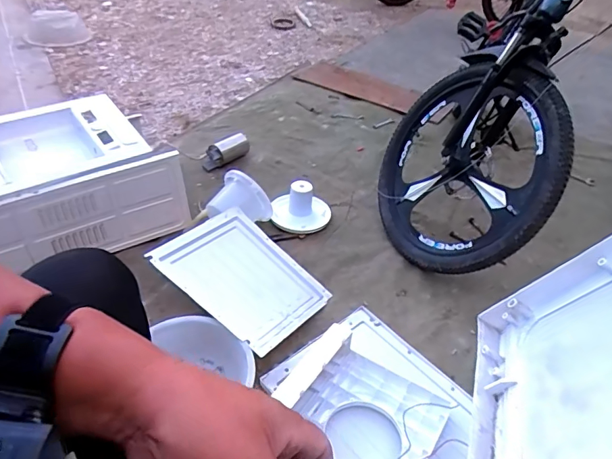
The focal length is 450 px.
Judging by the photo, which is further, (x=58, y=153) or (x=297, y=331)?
(x=58, y=153)

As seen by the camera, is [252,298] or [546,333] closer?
[546,333]

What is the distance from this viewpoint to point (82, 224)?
3.781 feet

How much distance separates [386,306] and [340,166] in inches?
24.52

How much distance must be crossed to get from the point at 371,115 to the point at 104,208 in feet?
3.63

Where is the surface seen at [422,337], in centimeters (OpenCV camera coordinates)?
(26.8, 25.0, 104.6)

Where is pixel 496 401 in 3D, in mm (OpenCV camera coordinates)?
(165, 150, 395)

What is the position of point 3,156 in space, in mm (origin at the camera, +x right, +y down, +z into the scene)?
(-791, -190, 1187)

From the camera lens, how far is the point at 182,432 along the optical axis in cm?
24.8

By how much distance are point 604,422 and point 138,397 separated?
29.2 cm

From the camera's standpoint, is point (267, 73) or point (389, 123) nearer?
point (389, 123)

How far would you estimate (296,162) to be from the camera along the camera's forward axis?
159.9cm

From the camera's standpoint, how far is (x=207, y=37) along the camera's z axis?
2.50 metres

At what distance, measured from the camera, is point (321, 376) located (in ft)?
2.99

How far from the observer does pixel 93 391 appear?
258 millimetres

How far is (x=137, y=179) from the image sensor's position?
1.16 meters

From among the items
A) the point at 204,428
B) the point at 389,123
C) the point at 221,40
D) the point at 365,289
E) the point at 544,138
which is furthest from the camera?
the point at 221,40

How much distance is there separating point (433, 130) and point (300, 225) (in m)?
0.73

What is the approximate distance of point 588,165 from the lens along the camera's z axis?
1504 mm

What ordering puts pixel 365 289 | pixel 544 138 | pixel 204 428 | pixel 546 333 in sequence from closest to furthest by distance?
pixel 204 428
pixel 546 333
pixel 544 138
pixel 365 289

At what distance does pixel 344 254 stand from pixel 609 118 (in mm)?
1461

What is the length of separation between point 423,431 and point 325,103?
4.520ft

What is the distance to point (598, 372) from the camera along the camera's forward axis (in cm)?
31.8
